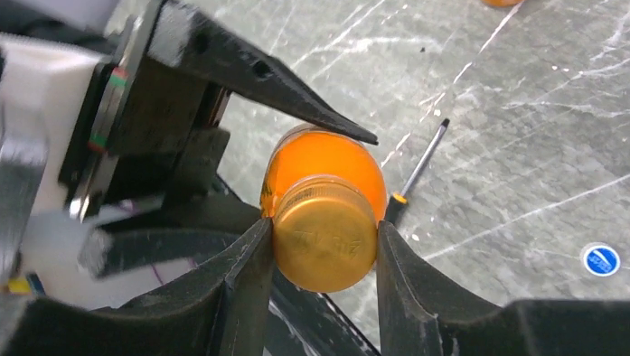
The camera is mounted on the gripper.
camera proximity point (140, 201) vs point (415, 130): Point (140, 201)
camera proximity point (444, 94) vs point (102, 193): Point (102, 193)
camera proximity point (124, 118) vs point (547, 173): Point (124, 118)
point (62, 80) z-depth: 132 millimetres
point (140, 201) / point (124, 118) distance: 59 millimetres
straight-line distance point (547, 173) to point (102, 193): 387 millimetres
